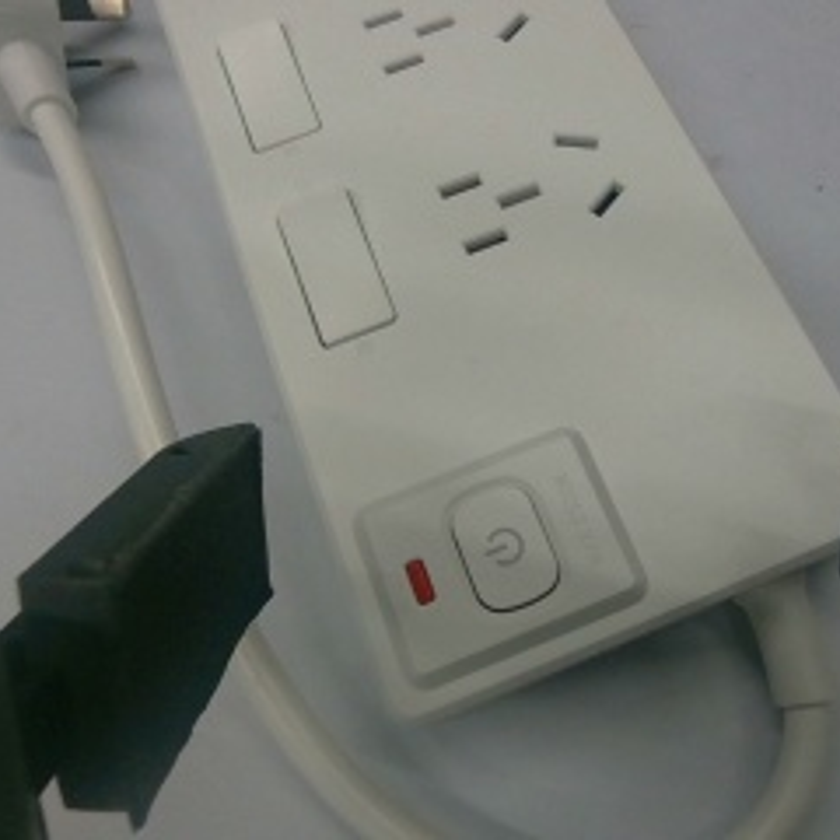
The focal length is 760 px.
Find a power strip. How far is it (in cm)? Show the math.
Pixel: (575, 428)
Edge pixels: (274, 367), (726, 206)
Size in the image = √((726 − 274)² + (367 − 206)²) = 480 px
Actual size ≈ 8.3 cm
Depth = focal length × actual size / size in the image = 760 × 8.3 / 480 = 13.1 cm
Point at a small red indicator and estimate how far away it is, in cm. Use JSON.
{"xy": [418, 568], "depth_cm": 11.4}
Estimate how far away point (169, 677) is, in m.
0.071
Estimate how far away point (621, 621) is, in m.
0.112
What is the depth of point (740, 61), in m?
0.175
